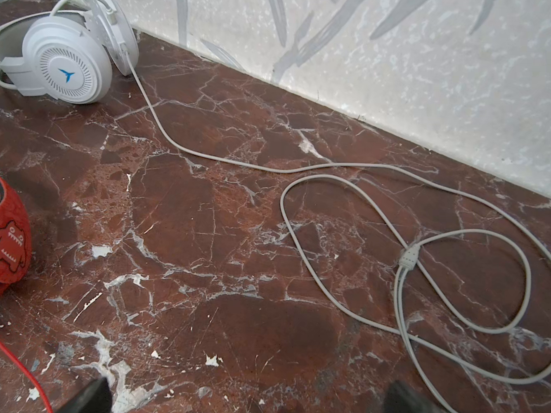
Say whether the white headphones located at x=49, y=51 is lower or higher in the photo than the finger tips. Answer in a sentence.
The white headphones located at x=49, y=51 is higher in the photo.
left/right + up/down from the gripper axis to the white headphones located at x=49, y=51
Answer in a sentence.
To center the white headphones located at x=49, y=51 on the tool axis, the gripper moves 23.0 cm left and 11.9 cm up.
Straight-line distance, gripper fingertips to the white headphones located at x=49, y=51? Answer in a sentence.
The white headphones located at x=49, y=51 sit 42.3 cm from the gripper's fingertips.
